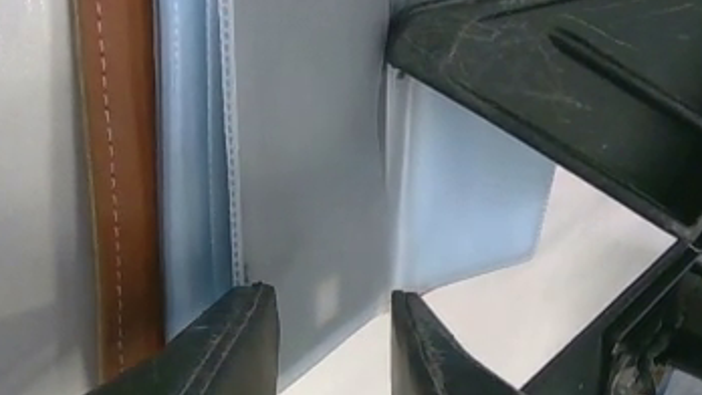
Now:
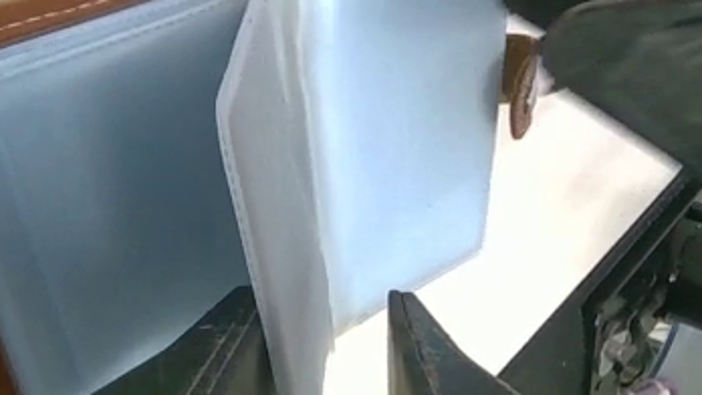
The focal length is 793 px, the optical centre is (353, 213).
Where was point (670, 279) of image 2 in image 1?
[676, 325]
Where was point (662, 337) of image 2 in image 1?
[658, 386]
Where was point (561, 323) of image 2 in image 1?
[583, 346]
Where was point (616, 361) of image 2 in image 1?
out of view
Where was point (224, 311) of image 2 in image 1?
on the gripper
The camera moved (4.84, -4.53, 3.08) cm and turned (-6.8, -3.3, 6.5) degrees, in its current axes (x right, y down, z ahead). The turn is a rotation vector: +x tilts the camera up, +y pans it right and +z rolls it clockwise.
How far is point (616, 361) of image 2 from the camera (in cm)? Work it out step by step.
Match in image 1: out of view, so can't triangulate
Depth by eye ≈ 41.6 cm
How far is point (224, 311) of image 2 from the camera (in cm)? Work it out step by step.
Match in image 1: it moves with the camera, so can't triangulate
Depth by eye ≈ 12.4 cm
